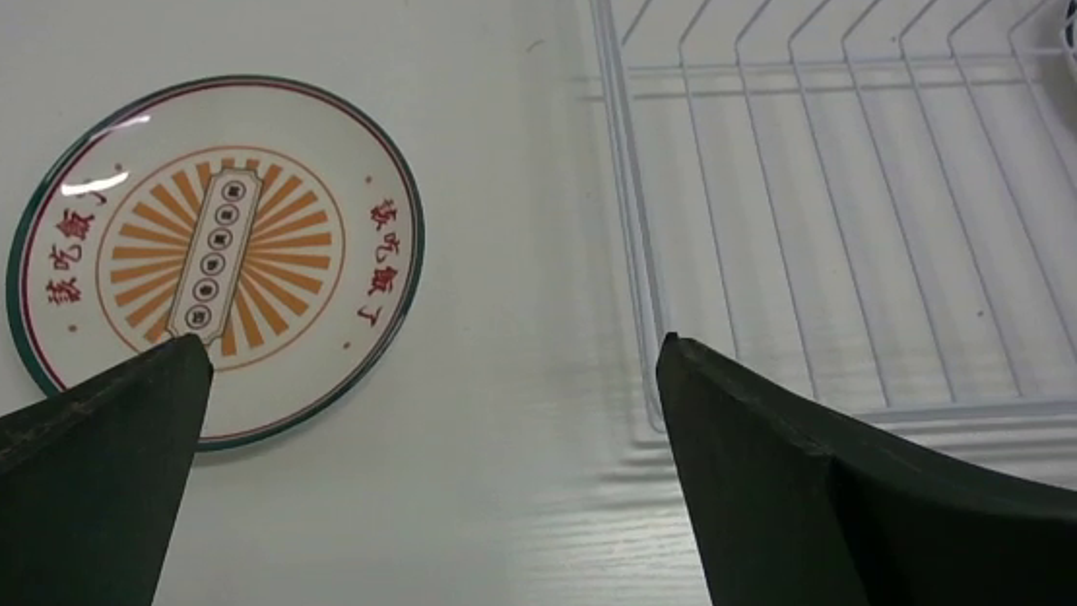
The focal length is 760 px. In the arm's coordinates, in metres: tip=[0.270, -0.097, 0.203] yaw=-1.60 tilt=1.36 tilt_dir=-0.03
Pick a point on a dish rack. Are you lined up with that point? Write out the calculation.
Dish rack: at (833, 14)
Going straight down, the gripper lands at: (443, 521)
Error right in the image ~ 0.233 m
Error up in the image ~ 0.287 m
Image right, in the arm's axes = (cos(yaw), sin(yaw)) = (cos(-1.60), sin(-1.60)) = (-0.029, -1.000)
Image up, in the arm's axes = (-sin(yaw), cos(yaw)) = (1.000, -0.029)
Move = error right * image right + error up * image up = 0.233 * (-0.029, -1.000) + 0.287 * (1.000, -0.029) = (0.280, -0.241) m
Goal = tip + move = (0.270, -0.097) + (0.280, -0.241) = (0.550, -0.338) m
Distance to move = sqrt(0.280**2 + (-0.241)**2) = 0.369 m
Lined up (within 0.02 m)? 0.369 >= 0.02, so no
